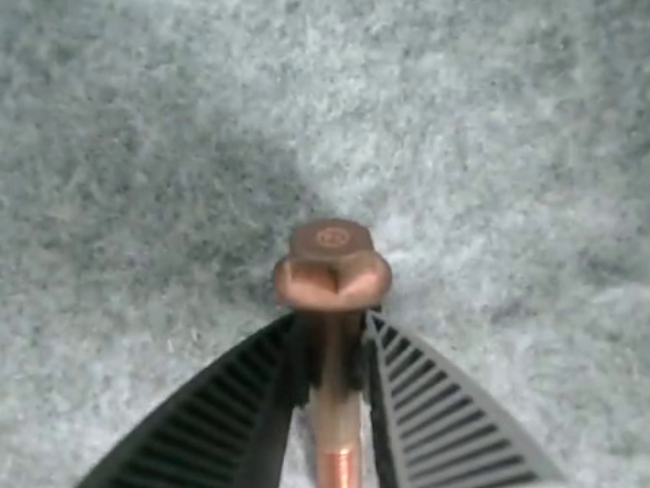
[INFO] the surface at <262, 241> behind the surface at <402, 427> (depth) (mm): 43
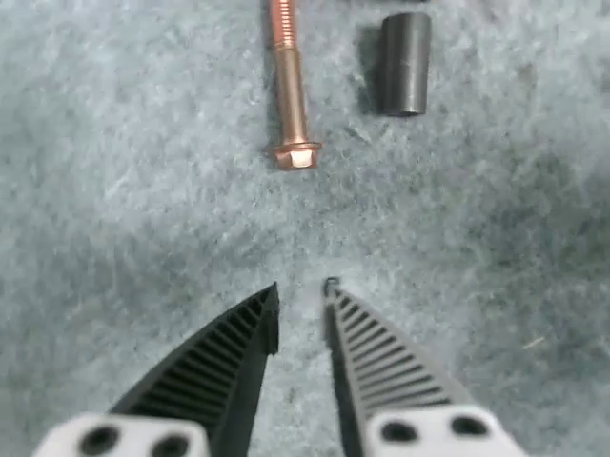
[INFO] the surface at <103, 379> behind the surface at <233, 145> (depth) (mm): 34
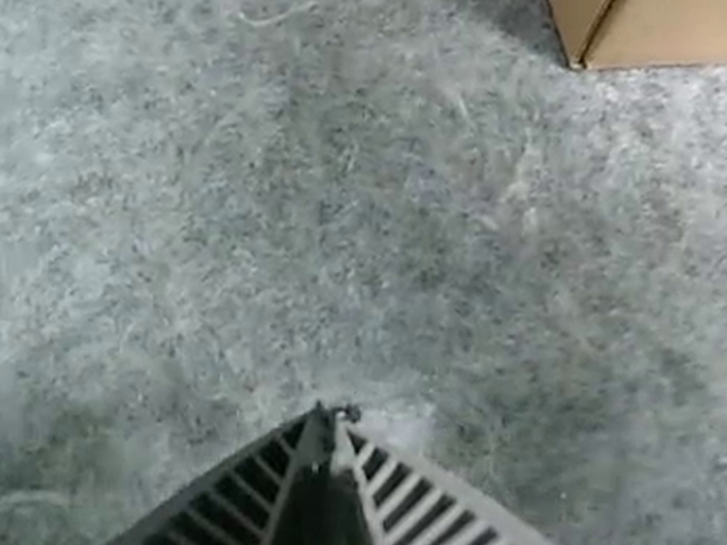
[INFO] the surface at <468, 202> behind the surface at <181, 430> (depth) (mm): 31
